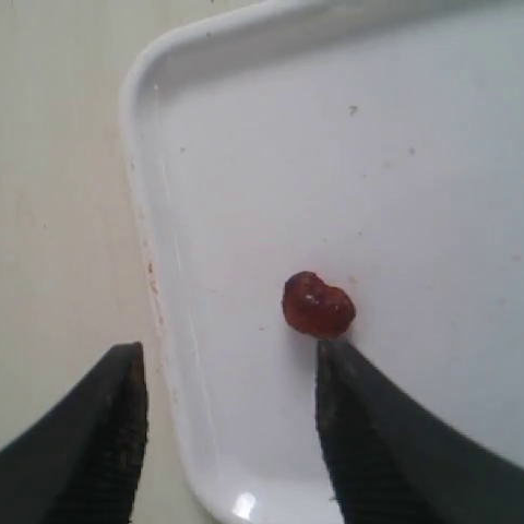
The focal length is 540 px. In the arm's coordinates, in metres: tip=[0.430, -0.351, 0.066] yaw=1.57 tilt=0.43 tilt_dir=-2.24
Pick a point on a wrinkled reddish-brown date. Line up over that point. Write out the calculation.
Wrinkled reddish-brown date: pixel (317, 308)
Spot straight below the gripper: (290, 315)
Error right in the picture ≈ 0.009 m
Error up in the picture ≈ 0.003 m
Picture right, in the arm's axes = (cos(yaw), sin(yaw)) = (cos(1.57), sin(1.57)) = (0.001, 1.000)
Picture up, in the arm's axes = (-sin(yaw), cos(yaw)) = (-1.000, 0.001)
Move = error right × picture right + error up × picture up = 0.009 × (0.001, 1.000) + 0.003 × (-1.000, 0.001) = (-0.003, 0.009) m
New position = tip + move = (0.430, -0.351) + (-0.003, 0.009) = (0.427, -0.342) m
Length of the move = √((-0.003)² + 0.009²) = 0.009 m
Lined up to begin with (within 0.02 m)? 0.009 < 0.02, so yes
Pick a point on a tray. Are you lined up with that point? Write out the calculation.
Tray: pixel (378, 146)
Spot straight below the gripper: (290, 315)
Error right in the picture ≈ 0.025 m
Error up in the picture ≈ 0.056 m
Picture right, in the arm's axes = (cos(yaw), sin(yaw)) = (cos(1.57), sin(1.57)) = (0.001, 1.000)
Picture up, in the arm's axes = (-sin(yaw), cos(yaw)) = (-1.000, 0.001)
Move = error right × picture right + error up × picture up = 0.025 × (0.001, 1.000) + 0.056 × (-1.000, 0.001) = (-0.056, 0.025) m
New position = tip + move = (0.430, -0.351) + (-0.056, 0.025) = (0.374, -0.326) m
Length of the move = √((-0.056)² + 0.025²) = 0.061 m
Lined up (within 0.02 m)? 0.061 ≥ 0.02, so no
